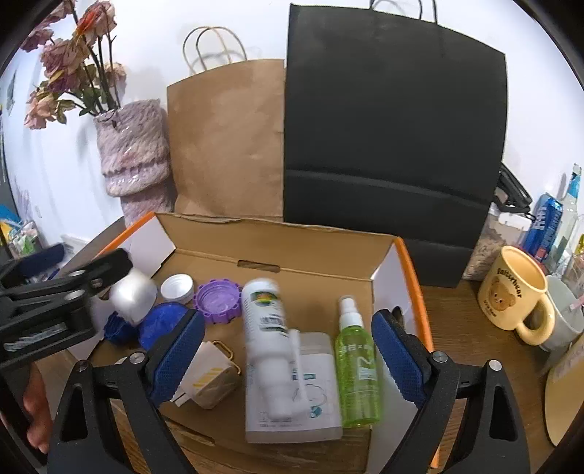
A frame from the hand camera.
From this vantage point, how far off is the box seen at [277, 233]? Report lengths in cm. 25.4 cm
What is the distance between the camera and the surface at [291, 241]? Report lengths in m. 0.256 m
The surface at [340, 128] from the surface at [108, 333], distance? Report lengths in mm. 316 mm
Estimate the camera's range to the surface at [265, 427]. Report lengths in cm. 10.2 cm
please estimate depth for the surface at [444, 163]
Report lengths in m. 0.179 m
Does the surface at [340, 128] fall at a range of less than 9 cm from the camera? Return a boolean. false
